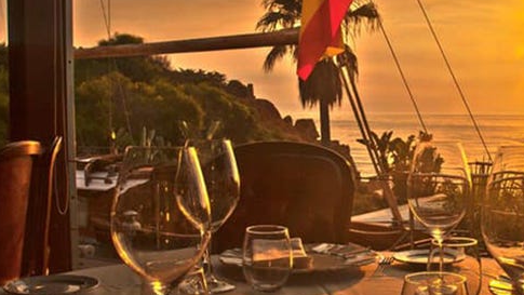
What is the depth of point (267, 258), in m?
1.354
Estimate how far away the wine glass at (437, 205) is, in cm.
119.5
